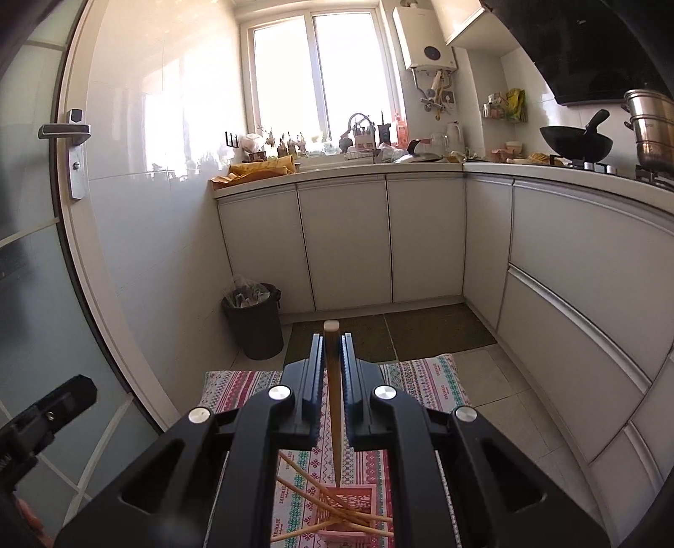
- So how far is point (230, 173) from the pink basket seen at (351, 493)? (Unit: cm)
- About 145.4 cm.
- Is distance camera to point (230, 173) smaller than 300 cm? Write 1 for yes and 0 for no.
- 1
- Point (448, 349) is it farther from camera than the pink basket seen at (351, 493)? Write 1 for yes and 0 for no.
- 1
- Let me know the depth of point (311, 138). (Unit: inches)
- Roughly 61.8 in from the viewpoint.
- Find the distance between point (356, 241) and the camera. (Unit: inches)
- Somewhere near 47.2 in.
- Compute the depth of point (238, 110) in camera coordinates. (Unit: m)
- Somewhere near 1.393 m.
